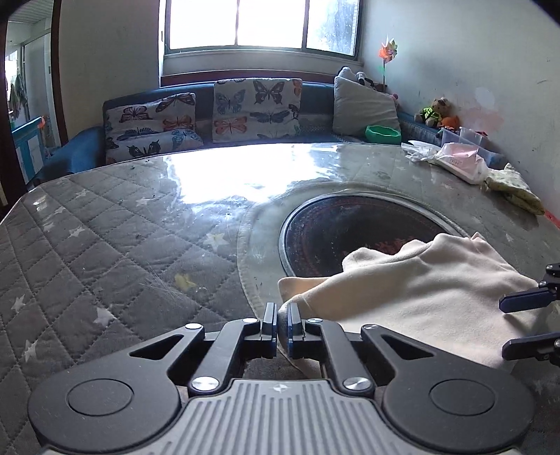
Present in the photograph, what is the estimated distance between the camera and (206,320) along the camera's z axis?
0.184 meters

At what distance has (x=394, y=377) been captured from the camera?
57mm

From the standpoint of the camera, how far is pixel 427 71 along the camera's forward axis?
158.6 cm

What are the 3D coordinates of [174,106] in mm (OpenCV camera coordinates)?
(-667, -875, 1361)

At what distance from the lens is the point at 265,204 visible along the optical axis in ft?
1.036

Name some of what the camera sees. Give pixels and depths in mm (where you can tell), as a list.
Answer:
- yellow-green cloth (518, 189)
- round dark inset (333, 231): 285 mm
- quilted grey table cover (105, 245): 239 mm
- green bowl (383, 134): 1668 mm
- cream garment (420, 291): 197 mm

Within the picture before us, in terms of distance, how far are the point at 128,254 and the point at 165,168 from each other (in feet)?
0.710

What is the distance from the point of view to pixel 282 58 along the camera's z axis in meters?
2.034

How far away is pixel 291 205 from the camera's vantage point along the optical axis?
1.044ft

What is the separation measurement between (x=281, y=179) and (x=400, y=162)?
0.939ft

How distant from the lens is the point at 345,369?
6.5 cm

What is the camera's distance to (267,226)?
0.281m

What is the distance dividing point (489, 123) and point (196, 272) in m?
2.054

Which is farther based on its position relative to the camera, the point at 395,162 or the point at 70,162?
the point at 70,162

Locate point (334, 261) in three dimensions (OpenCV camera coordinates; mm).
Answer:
(50, 15, 247)

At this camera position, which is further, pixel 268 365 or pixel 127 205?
pixel 127 205

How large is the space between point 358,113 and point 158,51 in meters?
1.531

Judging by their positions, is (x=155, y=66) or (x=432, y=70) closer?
(x=155, y=66)
